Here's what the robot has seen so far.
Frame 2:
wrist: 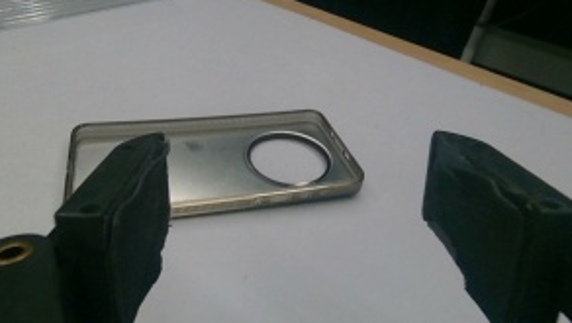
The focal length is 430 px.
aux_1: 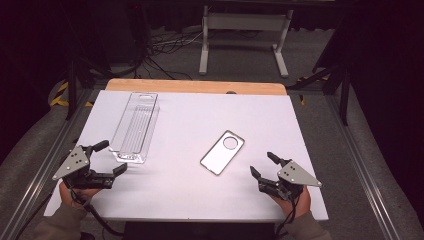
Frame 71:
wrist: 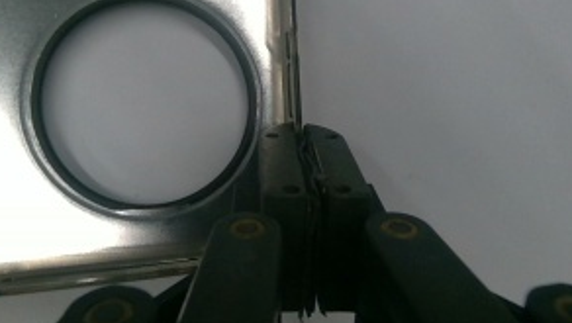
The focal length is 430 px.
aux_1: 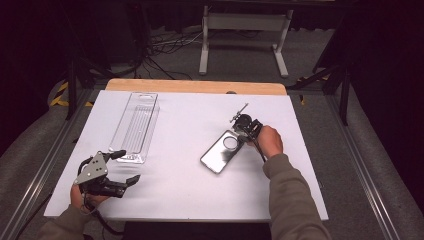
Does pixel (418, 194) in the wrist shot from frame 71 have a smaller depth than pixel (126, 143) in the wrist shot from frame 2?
no

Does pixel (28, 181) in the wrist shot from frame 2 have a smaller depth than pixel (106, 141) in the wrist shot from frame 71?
no

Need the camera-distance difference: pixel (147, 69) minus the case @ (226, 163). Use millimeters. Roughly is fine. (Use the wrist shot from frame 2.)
approx. 74mm

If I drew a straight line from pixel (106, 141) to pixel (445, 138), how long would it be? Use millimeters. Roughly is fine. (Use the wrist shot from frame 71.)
approx. 91mm

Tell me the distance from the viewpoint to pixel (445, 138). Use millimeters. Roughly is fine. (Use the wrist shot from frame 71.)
approx. 122mm

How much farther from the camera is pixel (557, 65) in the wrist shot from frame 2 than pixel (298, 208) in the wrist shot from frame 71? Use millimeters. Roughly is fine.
1439mm

